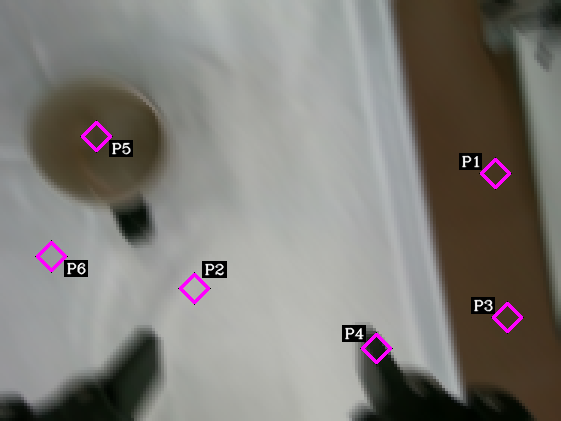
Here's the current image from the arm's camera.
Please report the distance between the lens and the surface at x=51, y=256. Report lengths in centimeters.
31.1 centimeters
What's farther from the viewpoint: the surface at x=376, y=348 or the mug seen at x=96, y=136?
The mug seen at x=96, y=136
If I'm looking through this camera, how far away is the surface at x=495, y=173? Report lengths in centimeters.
41.9 centimeters
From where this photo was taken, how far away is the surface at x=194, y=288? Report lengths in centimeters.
34.5 centimeters
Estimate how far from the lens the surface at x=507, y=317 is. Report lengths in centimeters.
44.2 centimeters
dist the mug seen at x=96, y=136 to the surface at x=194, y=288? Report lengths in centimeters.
17.2 centimeters
